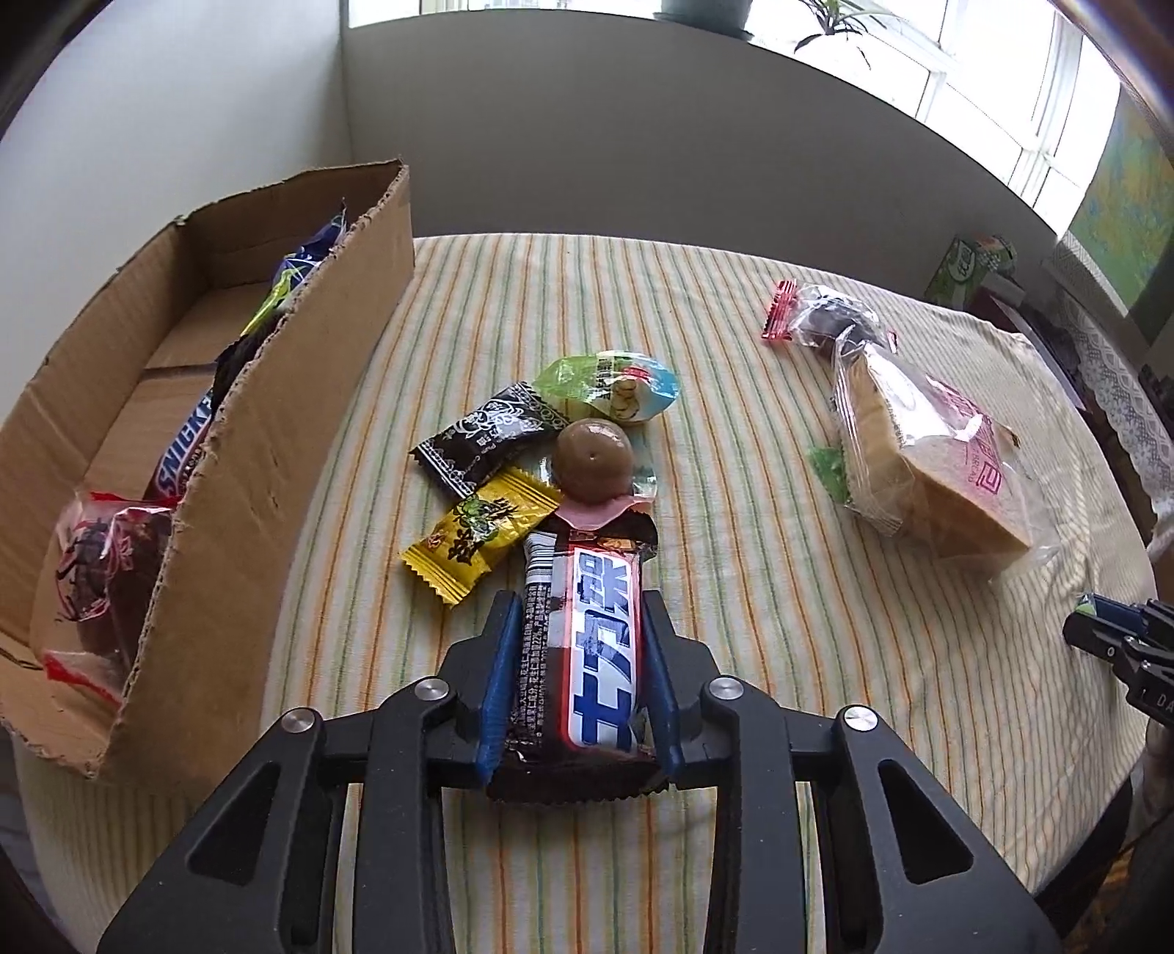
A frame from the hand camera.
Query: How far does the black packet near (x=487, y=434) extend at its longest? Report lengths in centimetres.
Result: around 4.7 centimetres
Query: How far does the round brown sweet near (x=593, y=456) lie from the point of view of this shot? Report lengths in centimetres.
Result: around 13.6 centimetres
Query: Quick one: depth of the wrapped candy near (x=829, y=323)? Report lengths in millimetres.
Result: around 189 millimetres
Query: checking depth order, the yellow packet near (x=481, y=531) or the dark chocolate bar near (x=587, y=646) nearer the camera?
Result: the dark chocolate bar
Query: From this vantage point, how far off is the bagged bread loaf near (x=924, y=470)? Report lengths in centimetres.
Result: around 11.9 centimetres
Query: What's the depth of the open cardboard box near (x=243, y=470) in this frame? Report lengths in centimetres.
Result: around 8.3 centimetres
